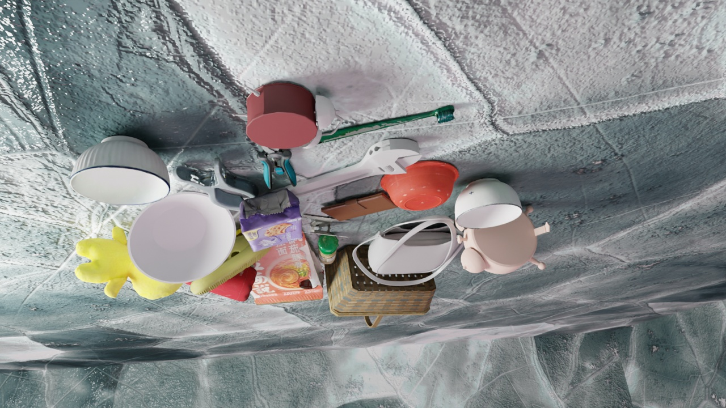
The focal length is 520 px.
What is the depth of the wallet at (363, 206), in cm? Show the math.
Edges: (326, 214), (390, 198)
Real size: about 12.0 cm
Size in pixels = sqrt((390 - 326)^2 + (214 - 198)^2) = 66 px
Depth = focal length * real size / size in pixels = 520 * 12.0 / 66 = 94.5 cm
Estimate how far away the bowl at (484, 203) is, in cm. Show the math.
Edges: (454, 205), (521, 205)
Real size: about 11.6 cm
Size in pixels = 521 - 454 = 67 px
Depth = focal length * real size / size in pixels = 520 * 11.6 / 67 = 90.0 cm
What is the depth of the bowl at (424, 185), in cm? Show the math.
Edges: (390, 198), (458, 170)
Real size: about 12.1 cm
Size in pixels = sqrt((458 - 390)^2 + (198 - 170)^2) = 74 px
Depth = focal length * real size / size in pixels = 520 * 12.1 / 74 = 85.0 cm
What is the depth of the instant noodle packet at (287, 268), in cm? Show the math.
Edges: (251, 290), (323, 290)
Real size: about 15.5 cm
Size in pixels = 323 - 251 = 72 px
Depth = focal length * real size / size in pixels = 520 * 15.5 / 72 = 111.9 cm
